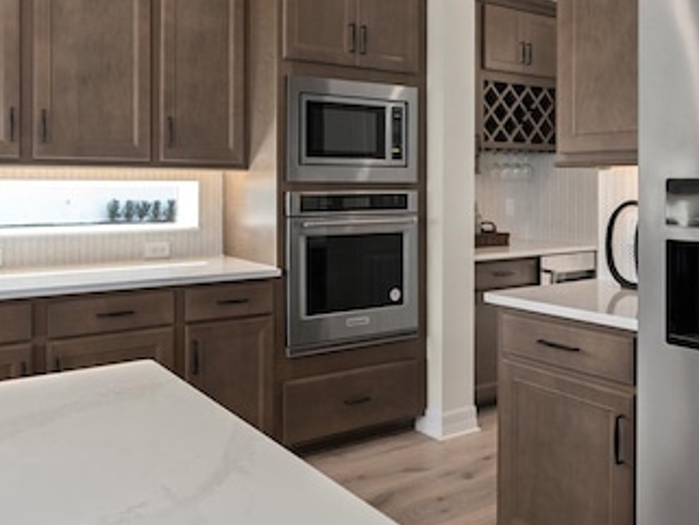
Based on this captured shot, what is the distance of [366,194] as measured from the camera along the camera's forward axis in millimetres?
3475

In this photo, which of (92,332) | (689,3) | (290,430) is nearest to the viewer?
(689,3)

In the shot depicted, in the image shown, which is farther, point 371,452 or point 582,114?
point 371,452

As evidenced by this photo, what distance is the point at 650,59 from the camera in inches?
71.1

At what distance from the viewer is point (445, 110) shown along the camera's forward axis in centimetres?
363

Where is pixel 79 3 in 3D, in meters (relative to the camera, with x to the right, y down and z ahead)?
(-1.17, -1.12, 2.92)

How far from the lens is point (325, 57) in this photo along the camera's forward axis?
3.29 meters

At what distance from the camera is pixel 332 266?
341cm

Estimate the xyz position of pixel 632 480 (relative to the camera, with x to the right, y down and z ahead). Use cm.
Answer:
(79, 60, 209)

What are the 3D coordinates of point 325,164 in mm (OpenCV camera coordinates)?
(-117, -472, 3338)

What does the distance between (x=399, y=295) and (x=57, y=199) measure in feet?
5.68

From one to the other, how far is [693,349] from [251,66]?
238cm

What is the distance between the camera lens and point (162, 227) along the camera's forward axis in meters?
3.57

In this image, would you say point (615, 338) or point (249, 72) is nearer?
point (615, 338)

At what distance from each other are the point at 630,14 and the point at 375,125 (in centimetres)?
148

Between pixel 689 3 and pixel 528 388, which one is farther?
pixel 528 388

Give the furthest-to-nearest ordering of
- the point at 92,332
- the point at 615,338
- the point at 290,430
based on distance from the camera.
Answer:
the point at 290,430 > the point at 92,332 > the point at 615,338

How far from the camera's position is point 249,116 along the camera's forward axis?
11.2ft

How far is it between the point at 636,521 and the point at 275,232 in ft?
6.16

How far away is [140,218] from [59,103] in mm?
770

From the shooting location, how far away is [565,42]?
7.96 feet

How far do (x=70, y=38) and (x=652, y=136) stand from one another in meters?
2.35

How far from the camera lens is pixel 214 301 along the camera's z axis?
3113 mm
